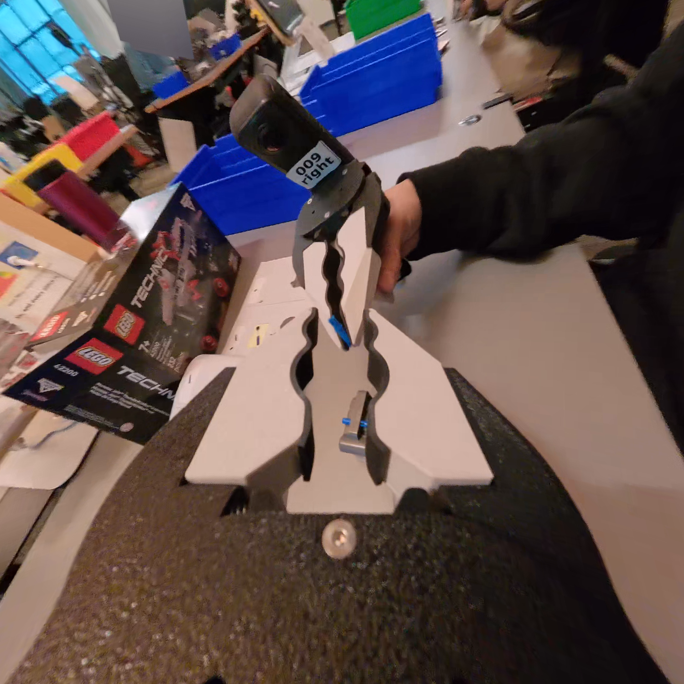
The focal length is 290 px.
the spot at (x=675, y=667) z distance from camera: 14 cm
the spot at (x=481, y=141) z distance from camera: 45 cm
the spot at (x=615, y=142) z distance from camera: 24 cm
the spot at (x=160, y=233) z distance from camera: 34 cm
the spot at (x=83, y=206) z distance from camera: 43 cm
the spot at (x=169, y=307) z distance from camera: 33 cm
